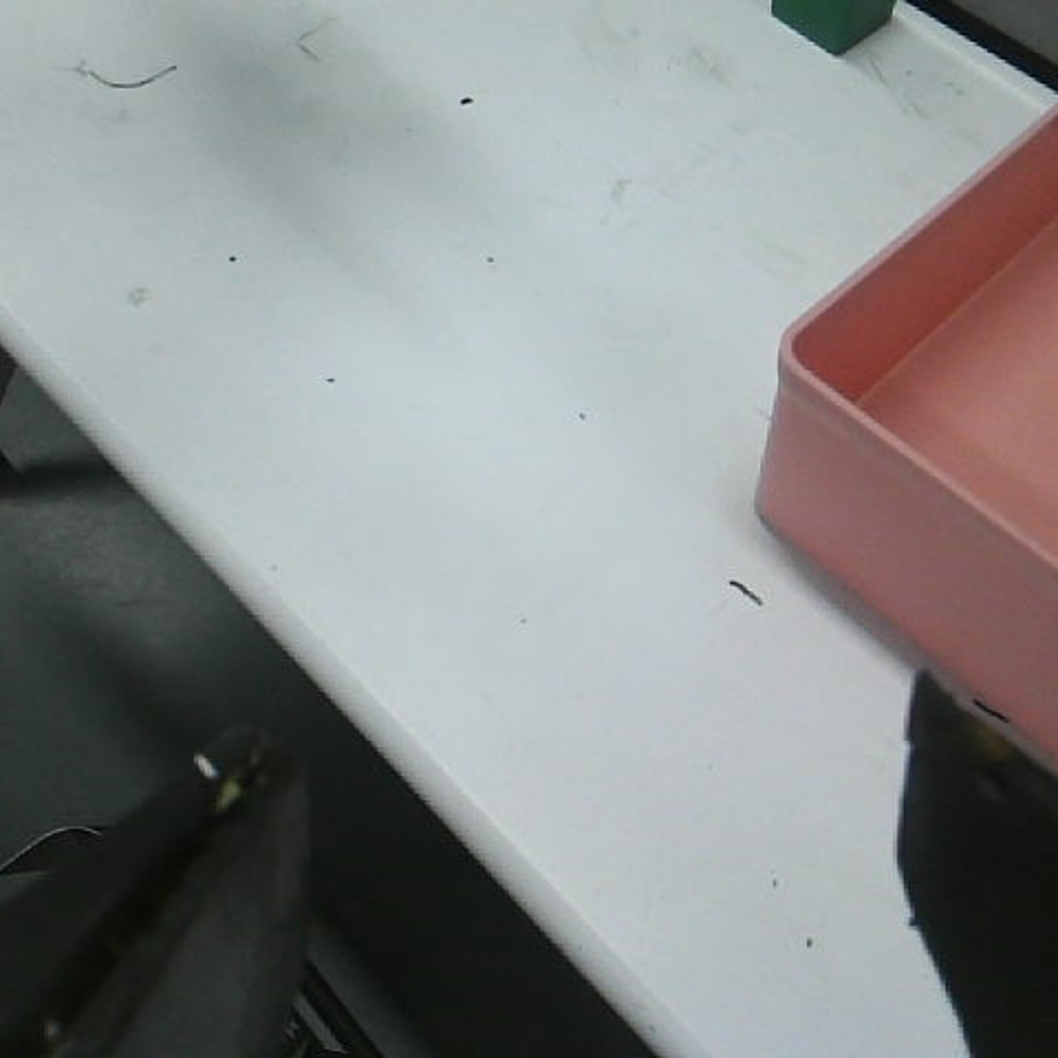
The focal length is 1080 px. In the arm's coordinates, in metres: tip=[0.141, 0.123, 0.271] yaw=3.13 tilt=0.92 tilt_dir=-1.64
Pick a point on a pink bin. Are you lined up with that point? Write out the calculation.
Pink bin: pixel (1030, 435)
Going straight down, the gripper lands at: (540, 1056)
Error right in the image ≈ 0.204 m
Error up in the image ≈ 0.230 m
Image right, in the arm's axes = (cos(yaw), sin(yaw)) = (cos(3.13), sin(3.13)) = (-1.000, 0.012)
Image up, in the arm's axes = (-sin(yaw), cos(yaw)) = (-0.012, -1.000)
Move = error right × image right + error up × image up = 0.204 × (-1.000, 0.012) + 0.230 × (-0.012, -1.000) = (-0.207, -0.228) m
Goal = tip + move = (0.141, 0.123) + (-0.207, -0.228) = (-0.066, -0.105) m
Distance to move = √((-0.207)² + (-0.228)²) = 0.308 m
Lined up (within 0.02 m)? 0.308 ≥ 0.02, so no
